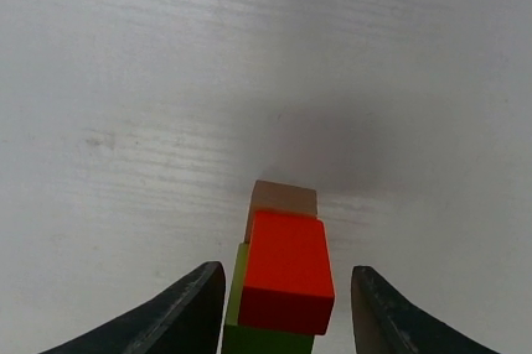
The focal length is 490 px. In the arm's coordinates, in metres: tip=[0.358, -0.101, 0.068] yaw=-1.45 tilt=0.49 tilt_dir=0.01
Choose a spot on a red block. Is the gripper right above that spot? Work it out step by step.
Red block: pixel (289, 289)
Going straight down, the gripper lands at: (287, 274)
Gap right in the picture ~ 0.000 m
Gap up in the picture ~ 0.006 m (measured in the arm's xy plane; from this camera angle, the point appears below the landing spot)
Picture right, in the arm's axes = (cos(yaw), sin(yaw)) = (cos(-1.45), sin(-1.45)) = (0.121, -0.993)
Picture up, in the arm's axes = (-sin(yaw), cos(yaw)) = (0.993, 0.121)
Move = gap right * picture right + gap up * picture up = 0.000 * (0.121, -0.993) + 0.006 * (0.993, 0.121) = (0.006, 0.001) m
Target = tip + move = (0.358, -0.101) + (0.006, 0.001) = (0.364, -0.100) m
Distance to move = sqrt(0.006**2 + 0.001**2) = 0.006 m
Lined up (within 0.02 m)? 0.006 < 0.02, so yes
